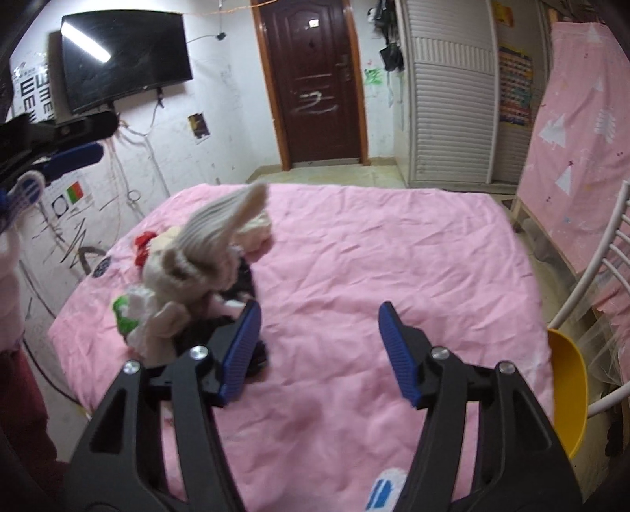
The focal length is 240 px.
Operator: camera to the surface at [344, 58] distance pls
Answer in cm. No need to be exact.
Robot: 171
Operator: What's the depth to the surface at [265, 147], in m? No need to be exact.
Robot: 2.34
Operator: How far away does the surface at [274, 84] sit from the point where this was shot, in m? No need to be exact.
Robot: 1.91
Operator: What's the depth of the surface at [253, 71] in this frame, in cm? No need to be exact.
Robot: 180
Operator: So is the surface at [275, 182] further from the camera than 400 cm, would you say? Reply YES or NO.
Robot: NO
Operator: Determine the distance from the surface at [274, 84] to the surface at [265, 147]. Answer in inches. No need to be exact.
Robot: 27
